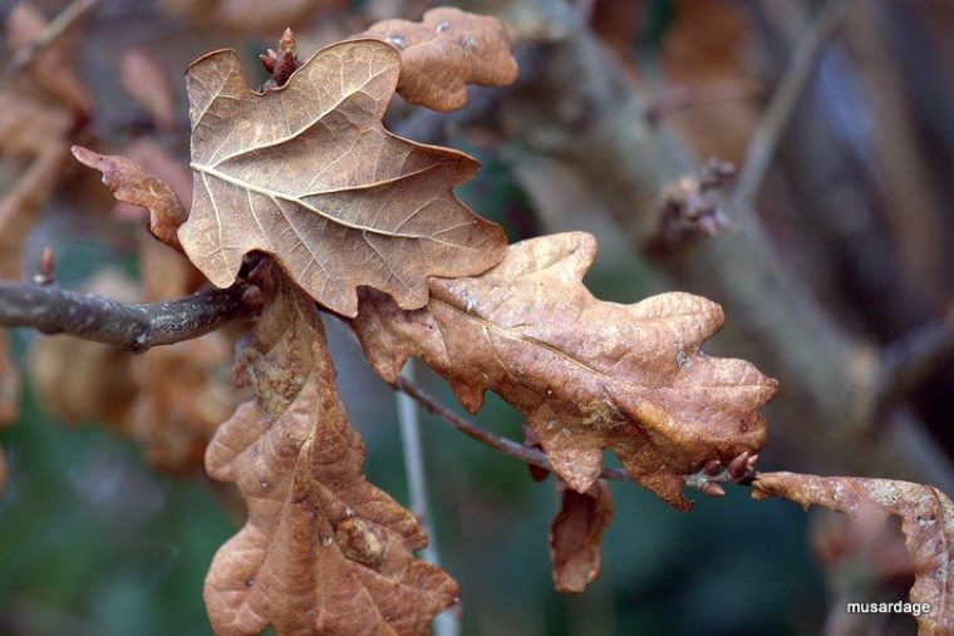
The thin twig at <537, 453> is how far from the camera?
It's 10.8 inches away.
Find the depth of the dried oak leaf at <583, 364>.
Estimated at 10.3 inches.
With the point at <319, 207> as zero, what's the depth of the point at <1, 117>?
It's 4.3 inches farther away.
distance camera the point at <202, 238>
It's about 10.3 inches away.
